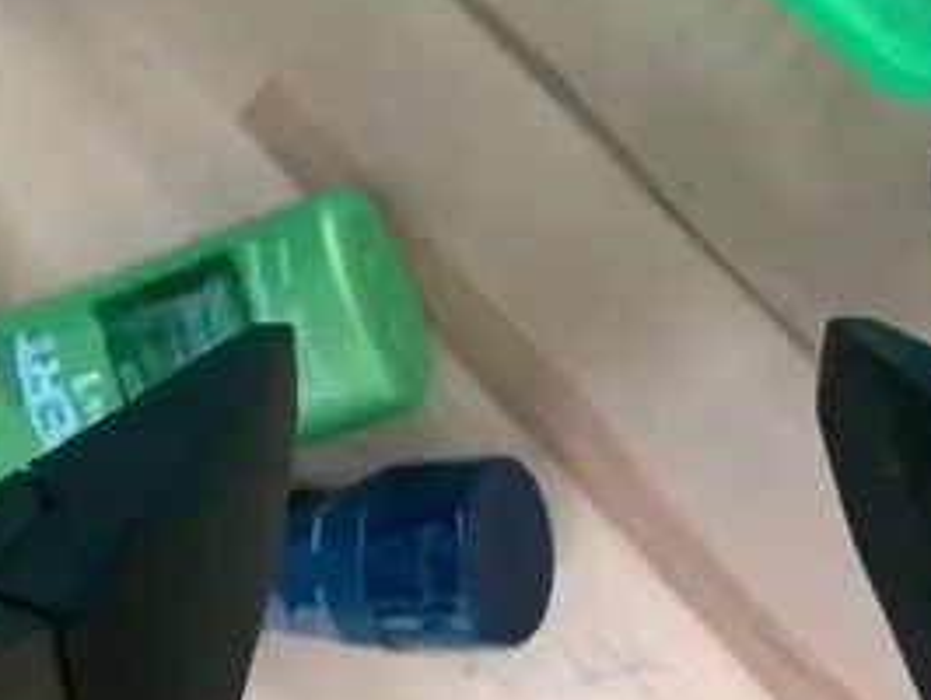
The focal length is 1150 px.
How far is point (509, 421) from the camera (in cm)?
19.5
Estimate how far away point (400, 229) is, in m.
0.198
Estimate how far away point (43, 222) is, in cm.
22.0
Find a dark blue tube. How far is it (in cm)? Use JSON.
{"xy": [400, 551], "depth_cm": 16.6}
